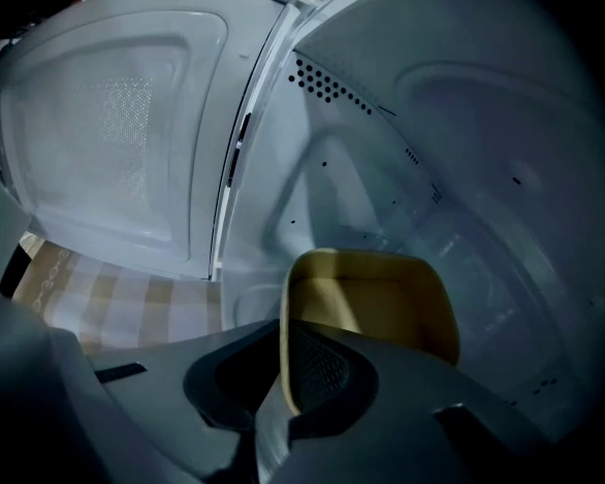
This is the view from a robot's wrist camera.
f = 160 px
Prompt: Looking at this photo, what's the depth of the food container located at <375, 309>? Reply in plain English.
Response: Estimated at 6 in.

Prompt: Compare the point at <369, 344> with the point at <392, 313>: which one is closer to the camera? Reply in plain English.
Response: The point at <369, 344>, by the look of it.

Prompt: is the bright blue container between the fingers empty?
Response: The container between the fingers is yellow, not blue.

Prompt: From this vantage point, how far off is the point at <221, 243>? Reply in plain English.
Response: The camera is 5 in from the point at <221, 243>.

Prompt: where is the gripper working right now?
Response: It's reaching into an open white microwave.

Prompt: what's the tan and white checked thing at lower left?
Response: looks like a tablecloth

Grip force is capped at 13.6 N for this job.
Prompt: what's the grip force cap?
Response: The grip force cap is 13.6 N.

